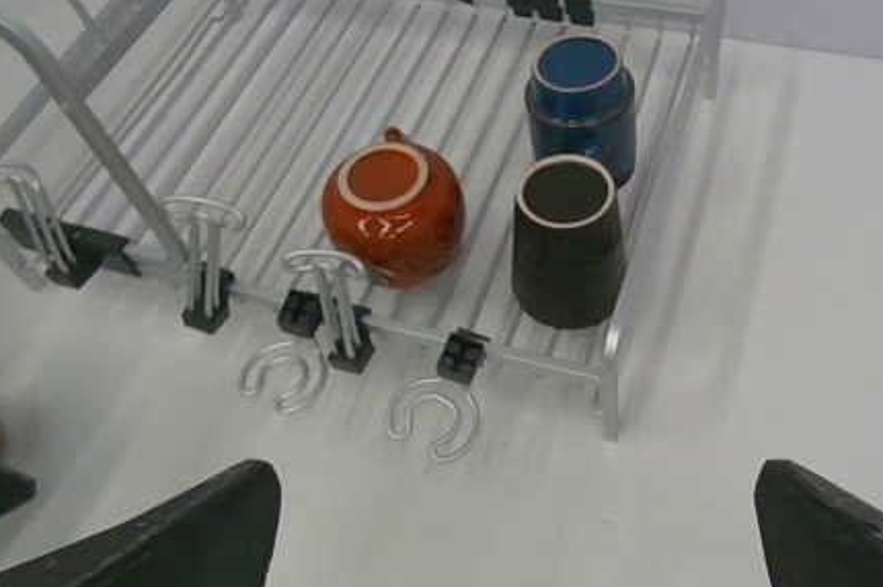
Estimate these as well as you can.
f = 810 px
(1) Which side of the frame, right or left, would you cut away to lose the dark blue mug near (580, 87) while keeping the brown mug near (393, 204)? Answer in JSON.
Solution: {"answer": "right"}
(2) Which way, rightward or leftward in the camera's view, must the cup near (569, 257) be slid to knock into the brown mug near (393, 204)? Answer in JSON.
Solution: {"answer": "leftward"}
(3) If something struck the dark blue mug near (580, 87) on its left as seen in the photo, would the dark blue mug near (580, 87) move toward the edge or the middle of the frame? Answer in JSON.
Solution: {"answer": "the edge"}
